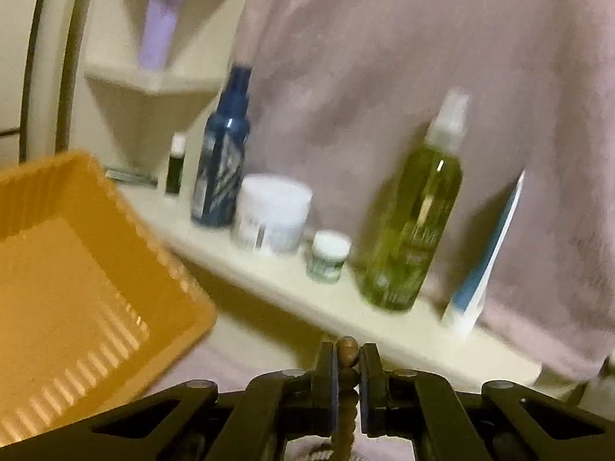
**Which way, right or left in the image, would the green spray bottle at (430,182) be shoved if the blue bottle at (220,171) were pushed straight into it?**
Right.

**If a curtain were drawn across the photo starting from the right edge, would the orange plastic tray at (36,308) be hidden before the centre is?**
No.

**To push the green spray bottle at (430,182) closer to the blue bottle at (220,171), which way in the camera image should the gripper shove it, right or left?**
Left.

